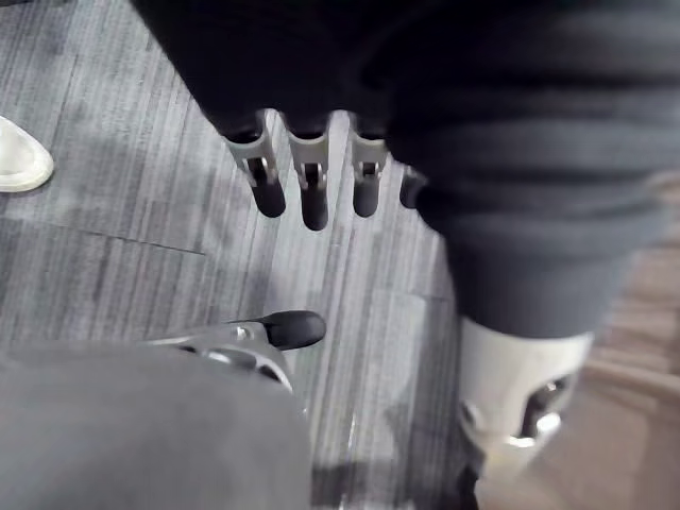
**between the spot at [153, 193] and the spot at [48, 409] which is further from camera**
The spot at [153, 193]

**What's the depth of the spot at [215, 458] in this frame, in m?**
0.131 meters

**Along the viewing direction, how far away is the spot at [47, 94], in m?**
0.492 meters

